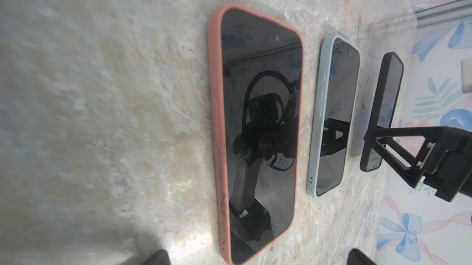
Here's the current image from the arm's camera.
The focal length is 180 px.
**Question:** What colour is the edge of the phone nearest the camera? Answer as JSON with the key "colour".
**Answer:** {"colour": "pink"}

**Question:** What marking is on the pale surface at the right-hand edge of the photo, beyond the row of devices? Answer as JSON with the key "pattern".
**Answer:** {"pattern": "blue bows"}

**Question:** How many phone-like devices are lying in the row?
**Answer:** There are three phone-like devices in the row.

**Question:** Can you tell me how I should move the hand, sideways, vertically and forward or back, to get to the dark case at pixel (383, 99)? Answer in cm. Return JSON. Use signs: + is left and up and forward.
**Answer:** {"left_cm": -16.8, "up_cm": 3.9, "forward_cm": 18.1}

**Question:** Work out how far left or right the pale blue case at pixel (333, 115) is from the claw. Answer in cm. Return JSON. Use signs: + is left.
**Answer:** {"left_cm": -7.9}

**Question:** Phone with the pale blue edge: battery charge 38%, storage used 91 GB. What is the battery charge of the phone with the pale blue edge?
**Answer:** Its battery charge is 38%.

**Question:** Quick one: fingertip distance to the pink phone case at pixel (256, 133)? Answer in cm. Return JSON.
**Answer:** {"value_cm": 6.7}

